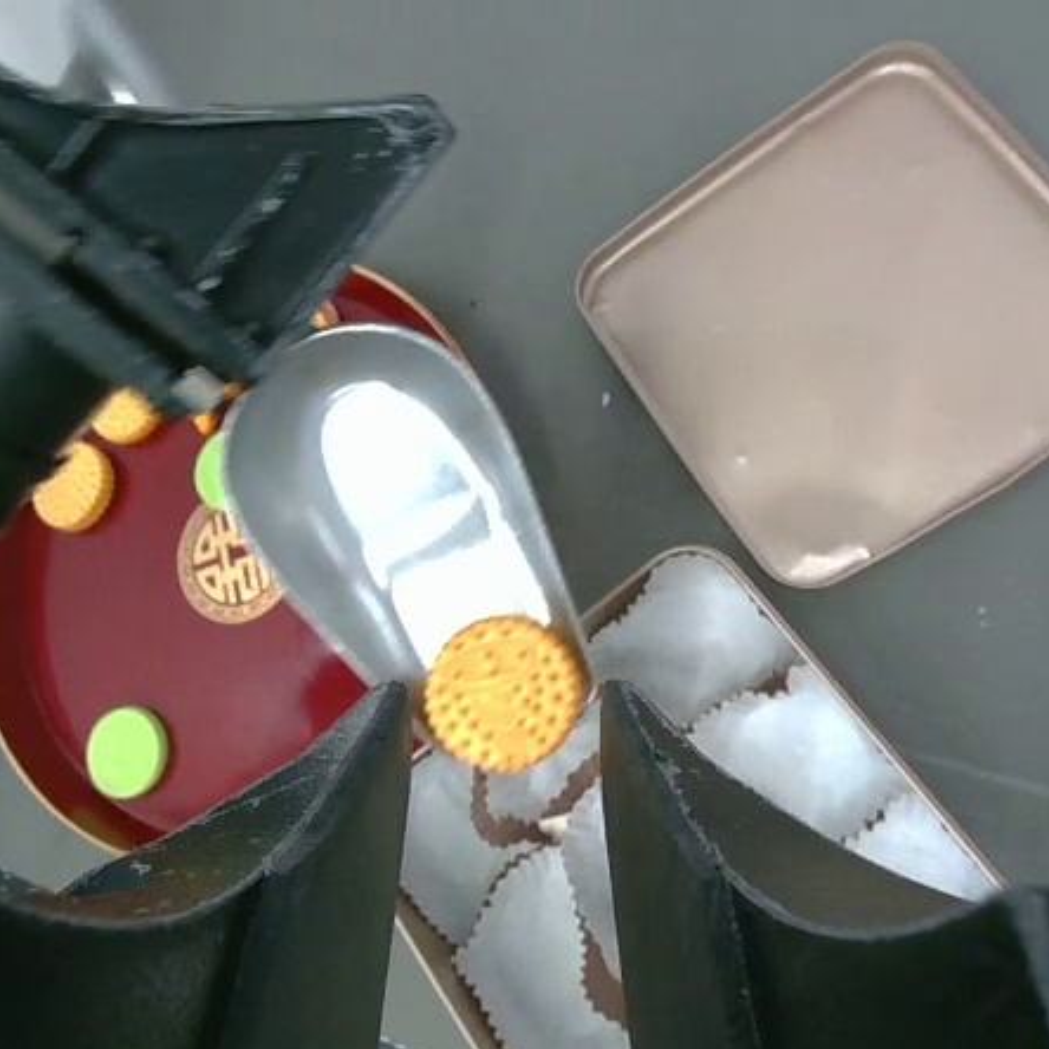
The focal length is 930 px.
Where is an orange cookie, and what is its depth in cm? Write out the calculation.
Location: (504, 691)
Edge pixels: (470, 761), (539, 624)
Size in pixels = √((539 - 470)² + (761 - 624)²) = 153 px
True size ≈ 4.5 cm
Distance = focal length × true size / size in pixels = 930 × 4.5 / 153 = 27.4 cm
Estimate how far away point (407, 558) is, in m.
0.28
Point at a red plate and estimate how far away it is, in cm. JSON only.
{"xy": [145, 613], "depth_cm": 47.3}
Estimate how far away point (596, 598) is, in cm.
40.7
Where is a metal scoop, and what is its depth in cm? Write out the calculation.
Location: (376, 478)
Edge pixels: (321, 331), (438, 653)
Size in pixels = √((438 - 321)² + (653 - 331)²) = 343 px
True size ≈ 10.0 cm
Distance = focal length × true size / size in pixels = 930 × 10.0 / 343 = 27.1 cm
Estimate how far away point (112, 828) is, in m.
0.44
